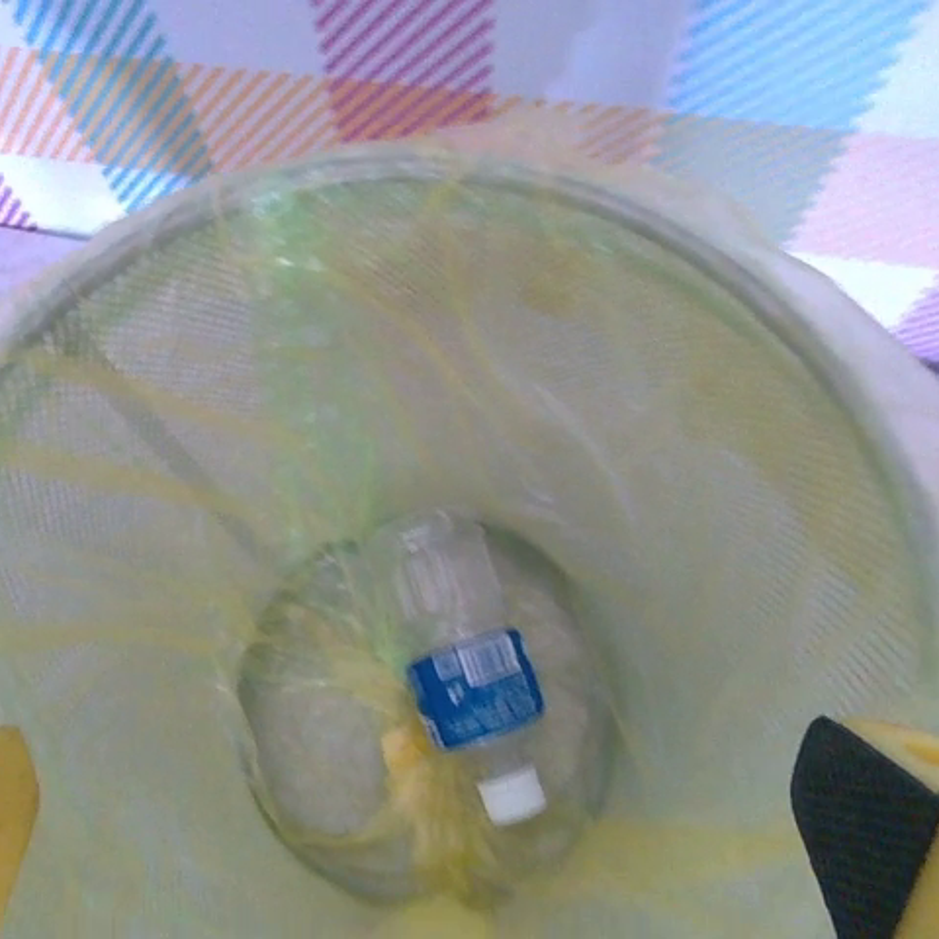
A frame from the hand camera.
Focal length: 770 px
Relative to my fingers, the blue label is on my right.
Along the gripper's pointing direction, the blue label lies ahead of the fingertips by 0.226 m.
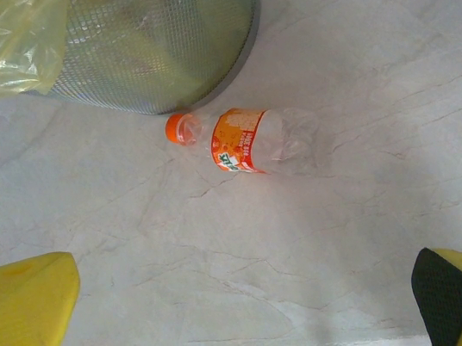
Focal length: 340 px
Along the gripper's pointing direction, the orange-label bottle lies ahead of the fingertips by 0.189 m.
